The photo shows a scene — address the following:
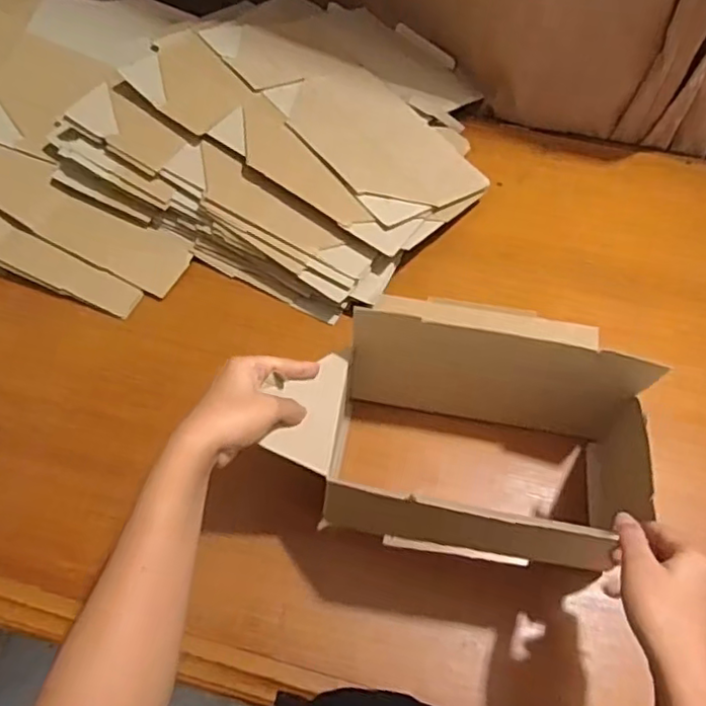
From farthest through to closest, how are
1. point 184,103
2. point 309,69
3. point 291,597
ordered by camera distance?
point 309,69 > point 184,103 > point 291,597

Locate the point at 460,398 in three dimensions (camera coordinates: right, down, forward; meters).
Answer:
(0.116, 0.049, 0.669)

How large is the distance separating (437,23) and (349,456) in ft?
2.074

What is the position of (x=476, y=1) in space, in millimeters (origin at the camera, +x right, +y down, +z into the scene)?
(155, -440, 775)

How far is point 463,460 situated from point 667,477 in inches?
8.44

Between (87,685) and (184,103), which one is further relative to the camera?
(184,103)

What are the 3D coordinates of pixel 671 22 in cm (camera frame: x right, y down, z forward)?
(35.1, -36.4, 67.8)

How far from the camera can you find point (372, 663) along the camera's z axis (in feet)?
1.817

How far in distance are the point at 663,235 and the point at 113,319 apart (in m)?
0.683

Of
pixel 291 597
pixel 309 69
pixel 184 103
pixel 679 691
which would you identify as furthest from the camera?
pixel 309 69

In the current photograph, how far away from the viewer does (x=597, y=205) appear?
808 millimetres

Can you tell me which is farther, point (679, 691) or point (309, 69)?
point (309, 69)

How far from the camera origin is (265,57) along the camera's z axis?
2.711ft

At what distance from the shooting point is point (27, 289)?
2.408 ft

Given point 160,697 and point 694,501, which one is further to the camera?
point 694,501

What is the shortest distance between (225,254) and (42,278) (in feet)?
0.712

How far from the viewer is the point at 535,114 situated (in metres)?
0.859

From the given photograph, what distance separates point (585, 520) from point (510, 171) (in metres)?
0.473

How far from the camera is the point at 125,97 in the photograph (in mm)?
747

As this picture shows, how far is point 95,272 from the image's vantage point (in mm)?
749

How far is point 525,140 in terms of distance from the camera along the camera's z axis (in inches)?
34.66

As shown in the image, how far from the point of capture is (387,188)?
0.733 metres

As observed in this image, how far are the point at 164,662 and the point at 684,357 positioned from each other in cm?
62.3
